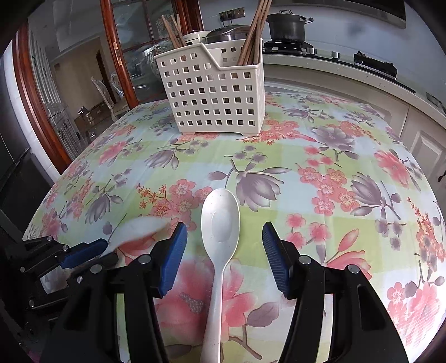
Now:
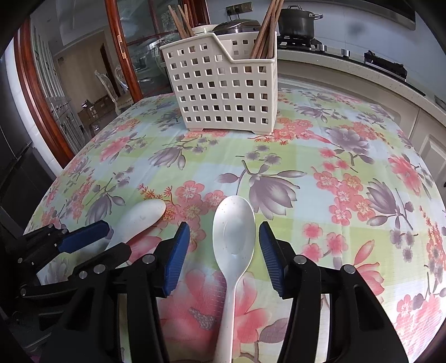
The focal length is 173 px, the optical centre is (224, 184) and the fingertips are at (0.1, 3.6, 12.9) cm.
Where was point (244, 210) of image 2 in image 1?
[230, 201]
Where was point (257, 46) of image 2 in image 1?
[243, 53]
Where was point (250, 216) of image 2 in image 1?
[235, 207]
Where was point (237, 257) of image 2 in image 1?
[223, 245]
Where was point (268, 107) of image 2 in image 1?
[254, 110]
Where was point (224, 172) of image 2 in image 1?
[213, 171]
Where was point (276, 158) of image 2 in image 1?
[262, 156]
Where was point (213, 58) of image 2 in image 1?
[202, 66]
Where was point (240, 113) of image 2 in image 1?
[229, 116]
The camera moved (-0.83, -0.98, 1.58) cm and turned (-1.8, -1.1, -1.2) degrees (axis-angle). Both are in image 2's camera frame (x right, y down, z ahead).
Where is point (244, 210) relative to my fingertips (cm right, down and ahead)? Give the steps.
Same point in image 1: (230, 201)
Lens distortion: small
Corrected for the turn = (230, 201) rotated by (1.8, 1.1, 1.2) degrees = (233, 196)
Shift in y = 196 - 210 = -14 px
Pixels from centre = 196 - 184 = 12 px
Depth = (focal length × move down - pixels from centre × move ahead) / shift = (173 × (-0.98) - 12 × 1.58) / (-14) = (-169.54 - 18.96) / (-14) = -188.5 / (-14) = 13.5 cm
Right of the camera = (x - centre x) × depth / focal length = (244 - 224) × 13.5 / 173 = 1.6 cm
Down from the camera = (y - centre y) × depth / focal length = (210 - 184) × 13.5 / 173 = 2.0 cm
Offset = (right, down, depth) - fingertips = (1.6, 2.0, 13.5) - (0.1, 3.6, 12.9) = (1.5, -1.6, 0.6) cm
Between the fingers? maybe
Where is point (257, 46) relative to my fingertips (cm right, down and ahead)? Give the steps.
Same point in image 1: (243, 53)
Lens distortion: too large to triangulate
Estimated depth ≈ 17.6 cm
Right of the camera ≈ 4.5 cm
Down from the camera ≈ -18.9 cm
Offset = (right, down, depth) - fingertips = (4.5, -18.9, 17.6) - (0.1, 3.6, 12.9) = (4.4, -22.5, 4.7) cm
Between the fingers? no
